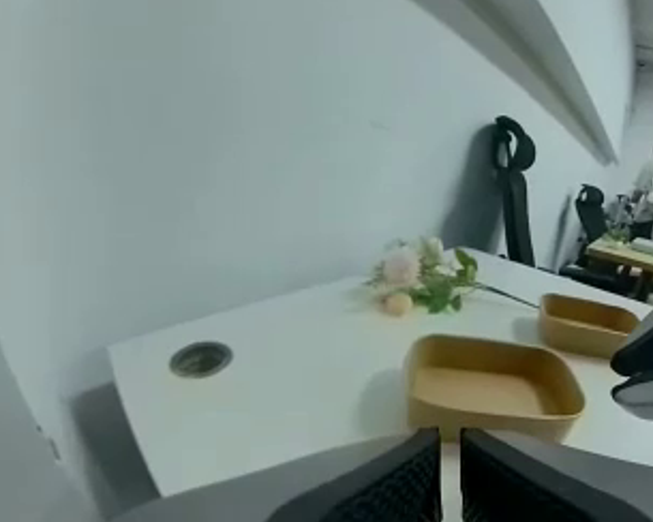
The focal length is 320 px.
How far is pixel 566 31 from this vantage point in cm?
78.1

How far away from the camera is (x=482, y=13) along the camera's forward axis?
73.5 cm

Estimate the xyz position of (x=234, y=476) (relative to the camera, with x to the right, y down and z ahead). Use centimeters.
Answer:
(-7.9, 15.8, 23.0)

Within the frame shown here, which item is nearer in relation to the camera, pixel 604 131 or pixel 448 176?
pixel 448 176

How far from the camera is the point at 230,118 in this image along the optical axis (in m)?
0.465

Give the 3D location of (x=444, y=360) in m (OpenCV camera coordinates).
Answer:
(0.124, 0.112, 0.330)

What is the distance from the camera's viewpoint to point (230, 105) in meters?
0.460

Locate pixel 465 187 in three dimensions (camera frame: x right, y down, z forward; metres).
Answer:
(0.417, -0.236, 0.922)

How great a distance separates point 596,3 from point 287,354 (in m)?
1.960

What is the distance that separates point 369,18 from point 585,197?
2228 millimetres

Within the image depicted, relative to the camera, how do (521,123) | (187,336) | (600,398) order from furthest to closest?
(521,123) → (187,336) → (600,398)

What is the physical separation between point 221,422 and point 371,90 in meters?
0.599

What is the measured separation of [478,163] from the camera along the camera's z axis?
3.086 ft

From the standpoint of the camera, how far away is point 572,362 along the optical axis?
324 millimetres

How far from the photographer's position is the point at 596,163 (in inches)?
96.23

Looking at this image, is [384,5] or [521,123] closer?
[384,5]

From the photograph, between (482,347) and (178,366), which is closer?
(482,347)

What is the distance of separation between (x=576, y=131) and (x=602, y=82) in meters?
0.421

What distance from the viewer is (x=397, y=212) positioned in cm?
74.9

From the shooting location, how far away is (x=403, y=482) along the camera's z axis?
0.077m

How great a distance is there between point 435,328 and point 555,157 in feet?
5.666

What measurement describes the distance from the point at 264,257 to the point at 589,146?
2987 mm

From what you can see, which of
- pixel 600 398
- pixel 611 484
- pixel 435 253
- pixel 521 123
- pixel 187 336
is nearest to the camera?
pixel 611 484
